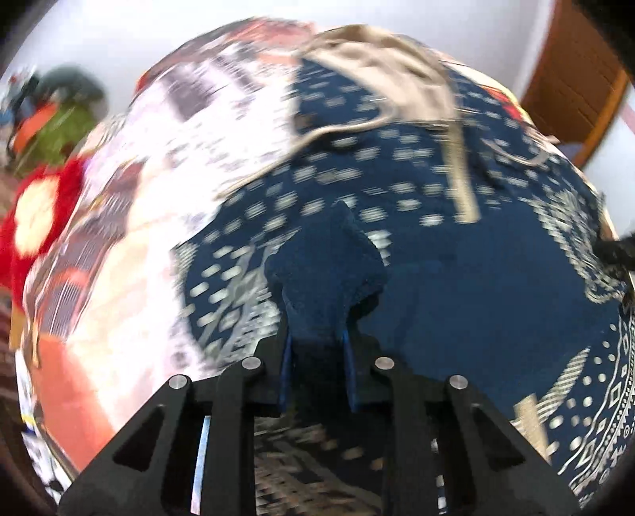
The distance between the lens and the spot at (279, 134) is 9 in.
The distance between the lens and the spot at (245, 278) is 7 in.
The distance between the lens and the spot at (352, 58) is 9 in.
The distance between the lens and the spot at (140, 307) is 6 in.
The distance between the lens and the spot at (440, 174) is 7 in.
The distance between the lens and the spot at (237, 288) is 7 in.
